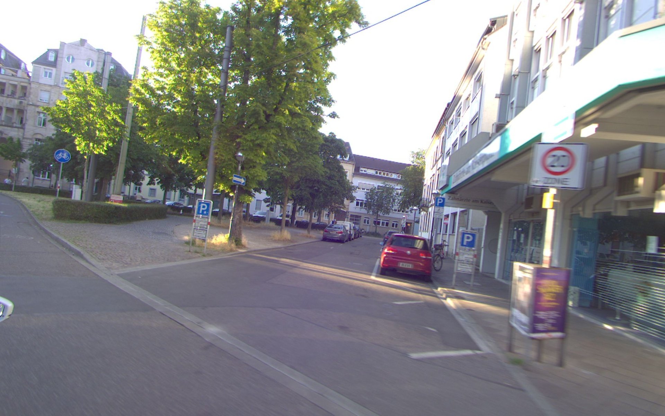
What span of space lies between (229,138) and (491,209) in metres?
11.4

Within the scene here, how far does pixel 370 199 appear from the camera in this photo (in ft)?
212

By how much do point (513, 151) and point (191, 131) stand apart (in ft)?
37.5

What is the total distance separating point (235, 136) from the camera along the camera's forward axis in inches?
519

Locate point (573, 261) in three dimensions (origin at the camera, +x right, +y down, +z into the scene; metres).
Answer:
(6.43, 1.15, 9.19)

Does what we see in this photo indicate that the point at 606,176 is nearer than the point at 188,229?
Yes

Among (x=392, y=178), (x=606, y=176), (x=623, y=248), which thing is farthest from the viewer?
(x=392, y=178)

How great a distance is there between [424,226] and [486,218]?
83.9 ft

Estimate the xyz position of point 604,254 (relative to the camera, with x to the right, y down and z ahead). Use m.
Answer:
(10.56, 1.39, 13.32)

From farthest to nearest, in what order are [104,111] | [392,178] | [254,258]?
1. [392,178]
2. [104,111]
3. [254,258]

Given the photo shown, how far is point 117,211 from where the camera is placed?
16981 millimetres

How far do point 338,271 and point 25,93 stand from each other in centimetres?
7397

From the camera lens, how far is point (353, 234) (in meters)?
34.8

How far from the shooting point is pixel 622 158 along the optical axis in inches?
317

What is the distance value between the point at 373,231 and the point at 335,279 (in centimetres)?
6098

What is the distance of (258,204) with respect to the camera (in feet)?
213

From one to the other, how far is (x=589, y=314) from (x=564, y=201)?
290 centimetres

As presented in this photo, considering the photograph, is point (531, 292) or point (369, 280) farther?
point (369, 280)

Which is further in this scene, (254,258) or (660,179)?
(254,258)

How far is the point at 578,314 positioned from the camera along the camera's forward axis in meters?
8.10

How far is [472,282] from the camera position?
12.5 meters

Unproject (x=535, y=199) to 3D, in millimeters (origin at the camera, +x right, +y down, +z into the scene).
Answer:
(6422, -543, 10867)

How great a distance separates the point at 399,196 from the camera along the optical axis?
62903mm
